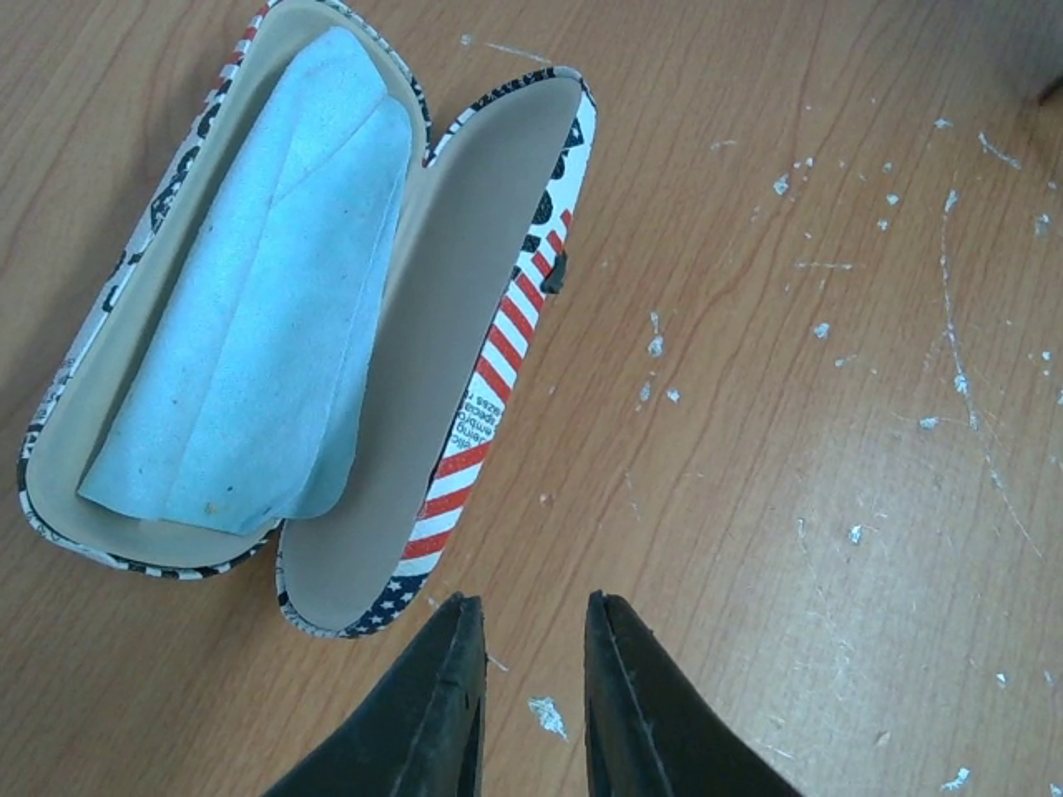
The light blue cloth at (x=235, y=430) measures 50 millimetres across.
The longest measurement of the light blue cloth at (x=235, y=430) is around 134 millimetres.
